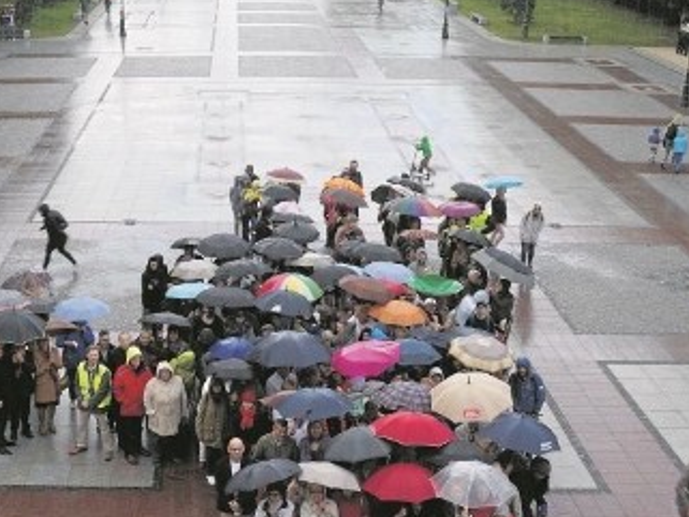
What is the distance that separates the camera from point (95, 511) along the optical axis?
1253 centimetres

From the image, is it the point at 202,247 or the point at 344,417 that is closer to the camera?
the point at 344,417

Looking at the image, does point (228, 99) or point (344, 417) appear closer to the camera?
point (344, 417)

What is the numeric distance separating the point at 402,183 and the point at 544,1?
1919 inches

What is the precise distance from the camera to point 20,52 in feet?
148

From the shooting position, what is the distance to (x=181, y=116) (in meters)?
33.2

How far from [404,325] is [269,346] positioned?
2.33m

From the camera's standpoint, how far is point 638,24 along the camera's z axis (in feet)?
188

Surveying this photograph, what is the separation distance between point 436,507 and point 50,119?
24.8m

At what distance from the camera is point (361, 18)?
2279 inches

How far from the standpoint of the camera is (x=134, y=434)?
13.3 metres

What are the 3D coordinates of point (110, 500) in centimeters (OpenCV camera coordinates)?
(-269, 278, 1276)

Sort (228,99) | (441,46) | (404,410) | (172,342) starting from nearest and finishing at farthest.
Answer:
(404,410)
(172,342)
(228,99)
(441,46)

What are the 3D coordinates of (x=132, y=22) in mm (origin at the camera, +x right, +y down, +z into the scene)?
(-10500, -11668, 54323)

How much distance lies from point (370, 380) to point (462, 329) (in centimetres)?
162

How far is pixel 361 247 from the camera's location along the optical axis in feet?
54.6

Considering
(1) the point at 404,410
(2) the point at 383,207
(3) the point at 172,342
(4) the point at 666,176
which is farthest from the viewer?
(4) the point at 666,176

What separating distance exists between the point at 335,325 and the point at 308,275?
76.0 inches

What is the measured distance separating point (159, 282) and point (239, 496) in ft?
17.4

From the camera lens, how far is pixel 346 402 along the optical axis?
1163 cm

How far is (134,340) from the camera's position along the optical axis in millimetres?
13960

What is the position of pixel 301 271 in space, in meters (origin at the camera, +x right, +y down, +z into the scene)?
(-0.63, 0.19, 16.33)

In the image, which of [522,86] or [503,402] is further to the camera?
[522,86]
